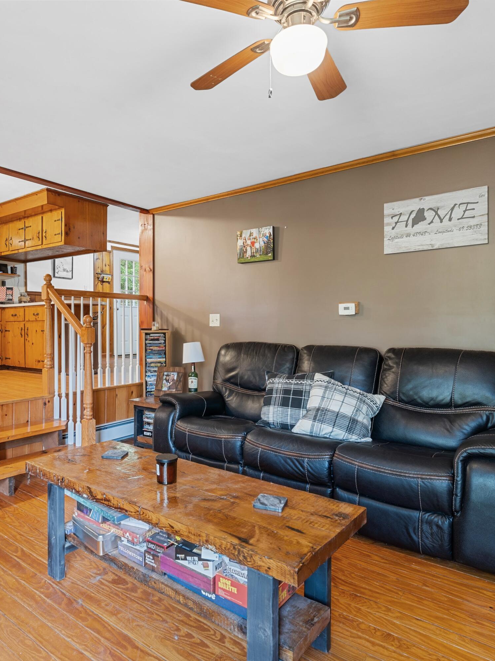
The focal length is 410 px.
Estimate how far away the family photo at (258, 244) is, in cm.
368.0
